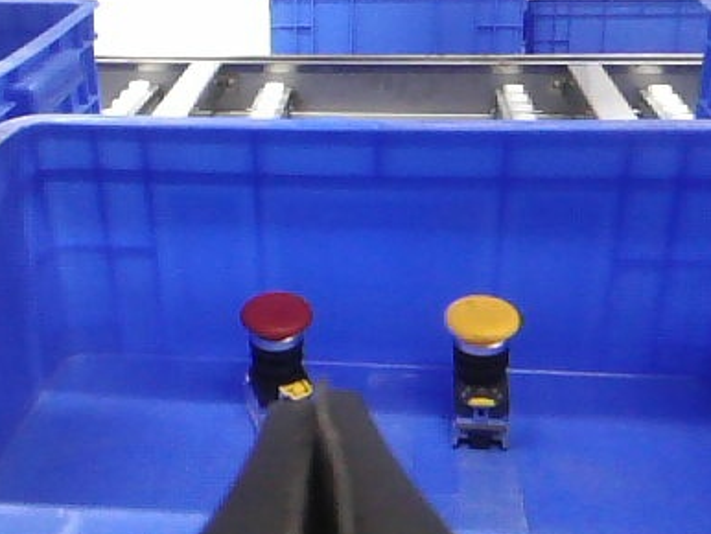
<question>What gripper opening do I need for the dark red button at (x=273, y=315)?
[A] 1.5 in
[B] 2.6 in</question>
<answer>A</answer>
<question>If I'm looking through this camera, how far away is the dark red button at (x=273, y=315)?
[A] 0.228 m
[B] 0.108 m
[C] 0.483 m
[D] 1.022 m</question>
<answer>C</answer>
